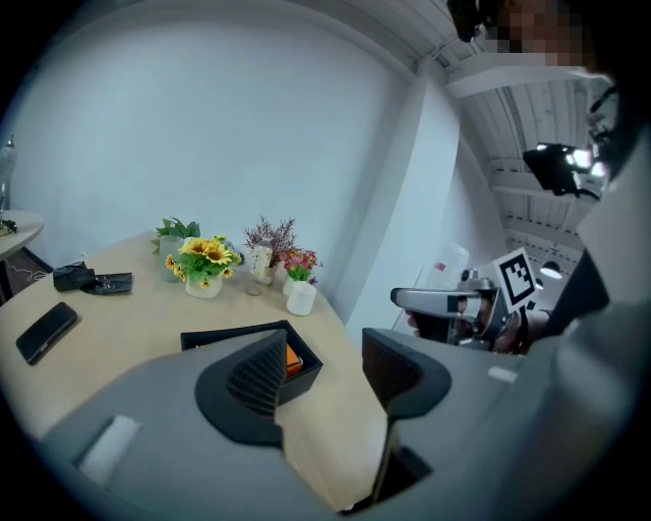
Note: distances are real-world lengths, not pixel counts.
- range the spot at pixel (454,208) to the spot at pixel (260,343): 215.0 cm
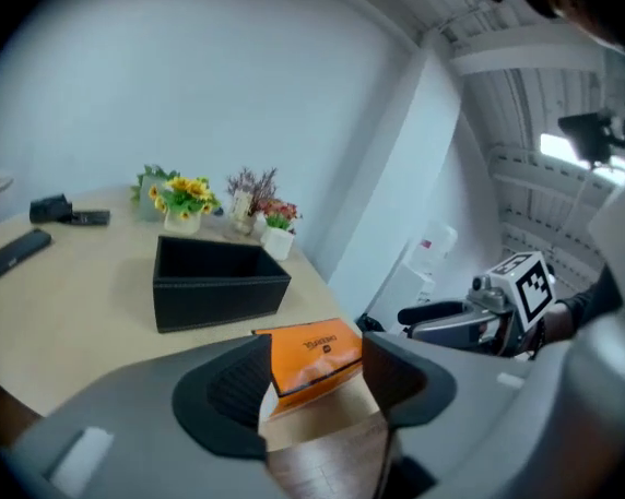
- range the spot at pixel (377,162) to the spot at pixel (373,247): 56.4 cm
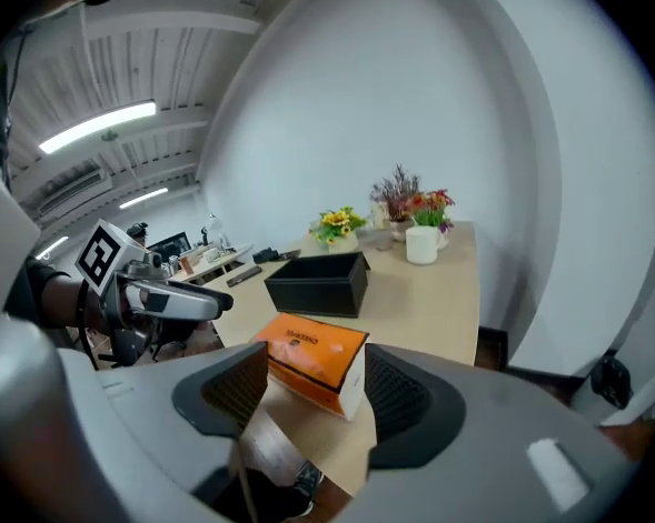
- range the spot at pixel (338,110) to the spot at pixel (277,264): 106.8 cm
